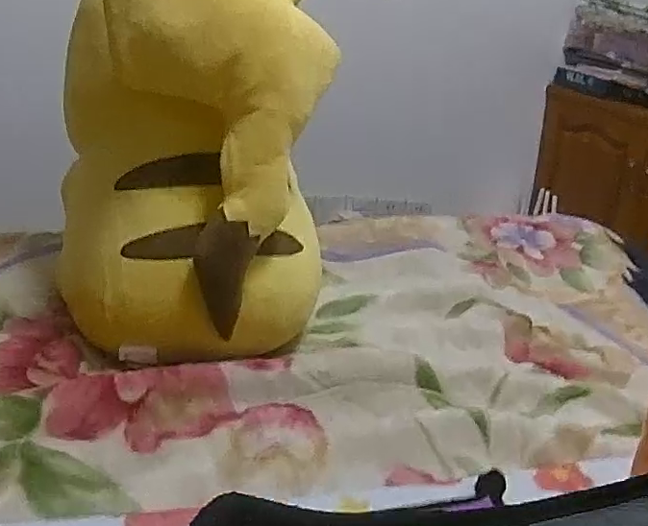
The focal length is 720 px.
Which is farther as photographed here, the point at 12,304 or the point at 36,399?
the point at 12,304

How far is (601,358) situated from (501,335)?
0.408 ft

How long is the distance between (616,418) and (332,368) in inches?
10.89

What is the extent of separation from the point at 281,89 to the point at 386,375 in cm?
26.3

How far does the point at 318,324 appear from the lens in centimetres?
70.6

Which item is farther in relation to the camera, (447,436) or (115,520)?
(447,436)

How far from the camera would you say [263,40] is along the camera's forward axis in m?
0.532

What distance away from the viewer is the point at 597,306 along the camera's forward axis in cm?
91.4

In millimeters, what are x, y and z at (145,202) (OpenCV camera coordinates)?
(-143, -52, 571)

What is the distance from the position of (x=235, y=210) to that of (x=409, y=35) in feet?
4.439

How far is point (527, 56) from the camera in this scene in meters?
1.899

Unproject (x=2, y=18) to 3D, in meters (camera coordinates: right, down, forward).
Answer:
(-0.637, -0.546, 1.339)

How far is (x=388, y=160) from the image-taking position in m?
1.856

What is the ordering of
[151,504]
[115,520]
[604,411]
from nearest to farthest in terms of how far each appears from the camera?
1. [115,520]
2. [151,504]
3. [604,411]

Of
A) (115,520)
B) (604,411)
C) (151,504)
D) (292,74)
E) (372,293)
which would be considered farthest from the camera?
(372,293)

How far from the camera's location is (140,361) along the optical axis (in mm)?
586

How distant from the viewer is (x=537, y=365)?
71.2 centimetres

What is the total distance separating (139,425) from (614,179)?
158.0 centimetres

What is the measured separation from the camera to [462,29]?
5.908ft

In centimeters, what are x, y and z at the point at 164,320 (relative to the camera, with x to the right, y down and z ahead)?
(-12.8, 4.5, 56.5)

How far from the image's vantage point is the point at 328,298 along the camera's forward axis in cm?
77.5

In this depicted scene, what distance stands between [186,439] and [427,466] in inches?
7.04

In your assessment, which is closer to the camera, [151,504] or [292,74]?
[151,504]
